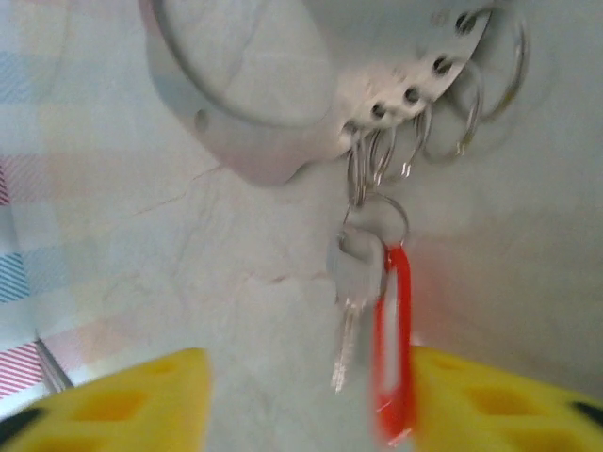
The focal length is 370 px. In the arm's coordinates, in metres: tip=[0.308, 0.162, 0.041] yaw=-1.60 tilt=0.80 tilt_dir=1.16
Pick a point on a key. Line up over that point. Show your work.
Key: pixel (350, 278)
Spot straight below the gripper: (373, 324)
Gap right in the picture ~ -0.008 m
Gap up in the picture ~ 0.014 m
Picture right, in the arm's axes = (cos(yaw), sin(yaw)) = (cos(-1.60), sin(-1.60)) = (-0.029, -1.000)
Picture up, in the arm's axes = (-sin(yaw), cos(yaw)) = (1.000, -0.029)
Move = gap right * picture right + gap up * picture up = -0.008 * (-0.029, -1.000) + 0.014 * (1.000, -0.029) = (0.014, 0.008) m
New position = tip + move = (0.308, 0.162) + (0.014, 0.008) = (0.322, 0.170) m
Distance to move = sqrt(0.014**2 + 0.008**2) = 0.016 m
Already lined up (within 0.02 m)? 0.016 < 0.02, so yes
